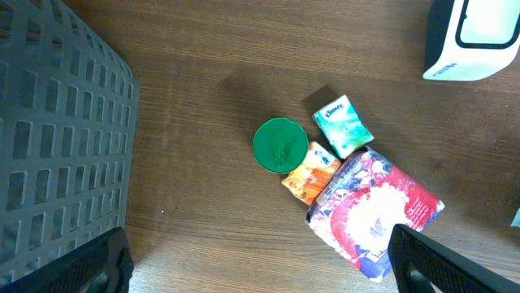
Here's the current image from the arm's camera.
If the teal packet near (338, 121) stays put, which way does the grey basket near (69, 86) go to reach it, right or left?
Right
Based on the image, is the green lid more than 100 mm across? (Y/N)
N
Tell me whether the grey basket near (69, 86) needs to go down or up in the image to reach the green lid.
Down
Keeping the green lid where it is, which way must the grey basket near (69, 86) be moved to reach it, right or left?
Right
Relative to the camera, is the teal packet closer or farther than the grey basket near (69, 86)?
Farther
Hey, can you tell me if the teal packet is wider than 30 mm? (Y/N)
Y
